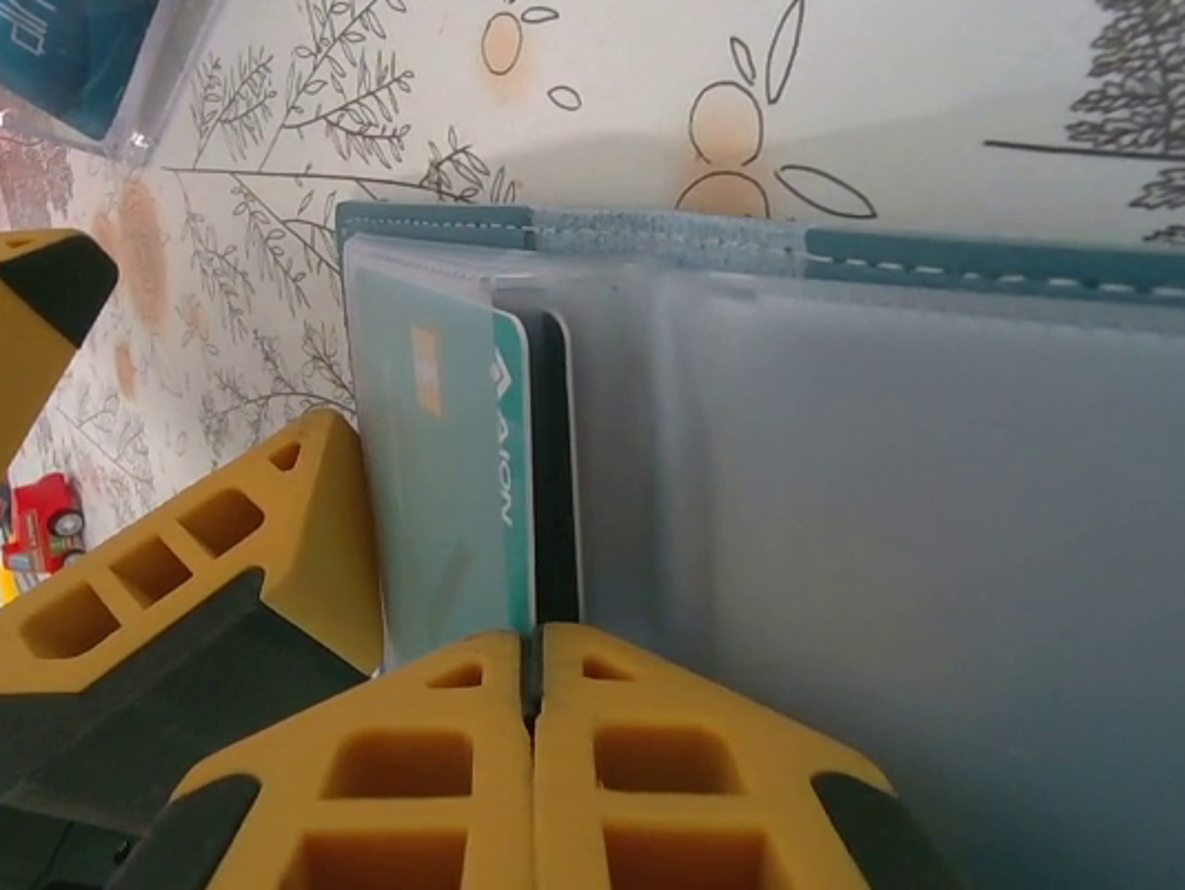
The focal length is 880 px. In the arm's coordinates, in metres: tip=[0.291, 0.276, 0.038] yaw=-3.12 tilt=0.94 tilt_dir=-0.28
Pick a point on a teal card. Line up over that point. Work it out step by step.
Teal card: pixel (449, 469)
Where the gripper would land: (630, 631)
Offset right in the picture ≈ -0.024 m
Offset up in the picture ≈ 0.017 m
Picture right, in the arm's axes = (cos(yaw), sin(yaw)) = (cos(-3.12), sin(-3.12)) = (-1.000, -0.022)
Picture up, in the arm's axes = (-sin(yaw), cos(yaw)) = (0.022, -1.000)
Move = offset right × picture right + offset up × picture up = -0.024 × (-1.000, -0.022) + 0.017 × (0.022, -1.000) = (0.024, -0.016) m
Goal = tip + move = (0.291, 0.276) + (0.024, -0.016) = (0.315, 0.260) m
Distance to move = √(0.024² + (-0.016)²) = 0.029 m
Lined up before the move (within 0.02 m)? 0.029 ≥ 0.02, so no
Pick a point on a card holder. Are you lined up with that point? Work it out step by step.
Card holder: pixel (926, 558)
Where the gripper would land: (630, 631)
Offset right in the picture ≈ 0.031 m
Offset up in the picture ≈ 0.020 m
Picture right, in the arm's axes = (cos(yaw), sin(yaw)) = (cos(-3.12), sin(-3.12)) = (-1.000, -0.022)
Picture up, in the arm's axes = (-sin(yaw), cos(yaw)) = (0.022, -1.000)
Move = offset right × picture right + offset up × picture up = 0.031 × (-1.000, -0.022) + 0.020 × (0.022, -1.000) = (-0.031, -0.021) m
Goal = tip + move = (0.291, 0.276) + (-0.031, -0.021) = (0.260, 0.255) m
Distance to move = √((-0.031)² + (-0.021)²) = 0.037 m
Lined up (within 0.02 m)? 0.037 ≥ 0.02, so no
